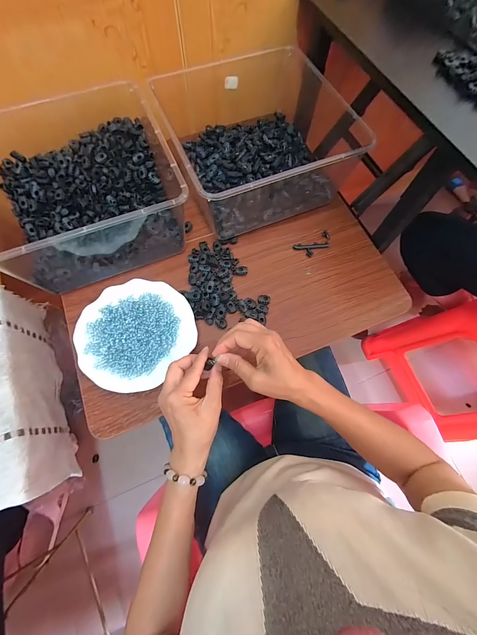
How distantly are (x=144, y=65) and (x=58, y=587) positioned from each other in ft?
4.039

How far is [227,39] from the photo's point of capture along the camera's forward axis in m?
0.483

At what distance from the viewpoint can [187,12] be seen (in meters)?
0.437

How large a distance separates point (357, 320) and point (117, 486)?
2.766 ft

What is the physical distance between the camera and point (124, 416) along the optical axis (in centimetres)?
40.7

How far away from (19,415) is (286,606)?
0.452 metres

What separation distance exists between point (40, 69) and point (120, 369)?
1.651 ft

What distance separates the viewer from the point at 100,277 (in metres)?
0.465

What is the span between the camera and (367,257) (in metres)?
0.512

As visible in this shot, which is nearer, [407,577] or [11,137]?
[407,577]

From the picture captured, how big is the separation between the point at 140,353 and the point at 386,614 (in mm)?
374

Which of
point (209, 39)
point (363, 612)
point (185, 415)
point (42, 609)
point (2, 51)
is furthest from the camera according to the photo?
point (42, 609)

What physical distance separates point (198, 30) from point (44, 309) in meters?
0.628

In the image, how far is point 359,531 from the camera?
0.224 metres

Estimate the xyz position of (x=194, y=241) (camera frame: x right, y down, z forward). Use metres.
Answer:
(-0.085, -0.147, 0.514)

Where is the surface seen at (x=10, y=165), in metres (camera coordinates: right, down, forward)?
(-0.396, -0.264, 0.461)

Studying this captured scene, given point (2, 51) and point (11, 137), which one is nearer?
point (2, 51)

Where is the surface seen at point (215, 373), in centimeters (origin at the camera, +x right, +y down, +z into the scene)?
(-3.1, 7.5, 35.8)

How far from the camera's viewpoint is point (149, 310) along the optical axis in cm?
43.9

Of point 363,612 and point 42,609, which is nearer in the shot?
point 363,612

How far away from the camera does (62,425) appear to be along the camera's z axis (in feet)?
1.717

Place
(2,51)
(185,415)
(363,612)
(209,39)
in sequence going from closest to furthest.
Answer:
(363,612) → (185,415) → (2,51) → (209,39)

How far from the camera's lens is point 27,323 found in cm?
53.8
